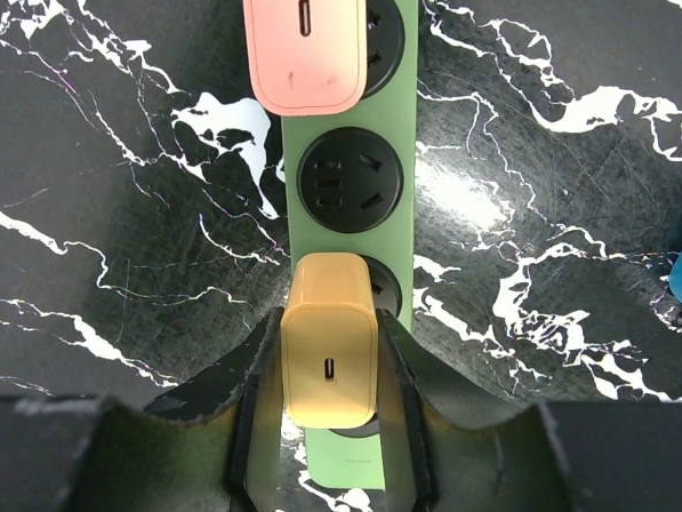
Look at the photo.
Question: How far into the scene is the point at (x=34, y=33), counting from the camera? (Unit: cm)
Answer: 17.2

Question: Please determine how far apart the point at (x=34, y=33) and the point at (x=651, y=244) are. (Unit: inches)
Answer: 10.3

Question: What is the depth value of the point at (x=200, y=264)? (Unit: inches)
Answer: 7.8

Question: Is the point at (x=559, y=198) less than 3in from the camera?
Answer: no

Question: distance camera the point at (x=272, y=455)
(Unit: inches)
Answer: 4.5

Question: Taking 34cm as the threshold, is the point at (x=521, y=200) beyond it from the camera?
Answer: no

